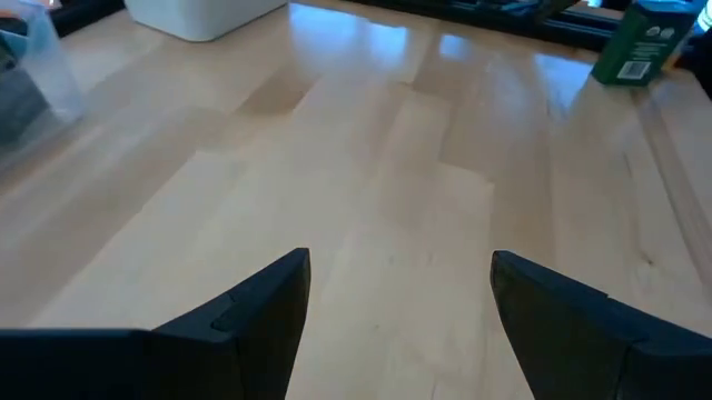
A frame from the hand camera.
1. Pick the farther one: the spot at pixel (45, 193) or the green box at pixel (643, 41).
The green box at pixel (643, 41).
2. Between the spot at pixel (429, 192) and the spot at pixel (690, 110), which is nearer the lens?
The spot at pixel (429, 192).
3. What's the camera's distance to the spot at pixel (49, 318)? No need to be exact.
8 in.
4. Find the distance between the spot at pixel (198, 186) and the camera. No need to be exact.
10 in.
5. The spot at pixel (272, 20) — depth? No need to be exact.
18 in.
